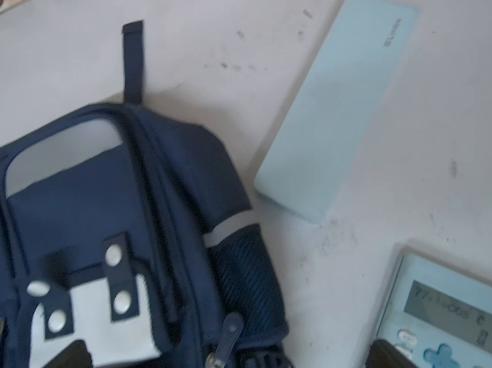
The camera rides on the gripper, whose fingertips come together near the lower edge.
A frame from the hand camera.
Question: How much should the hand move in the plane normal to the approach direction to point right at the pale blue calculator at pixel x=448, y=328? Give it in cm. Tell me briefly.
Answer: Move the gripper 15.1 centimeters right and 7.4 centimeters down.

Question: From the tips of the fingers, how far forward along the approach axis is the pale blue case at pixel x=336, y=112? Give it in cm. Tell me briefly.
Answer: 18.9 centimeters.

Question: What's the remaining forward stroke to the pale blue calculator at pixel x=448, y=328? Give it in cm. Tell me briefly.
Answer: The pale blue calculator at pixel x=448, y=328: 6.9 centimeters.

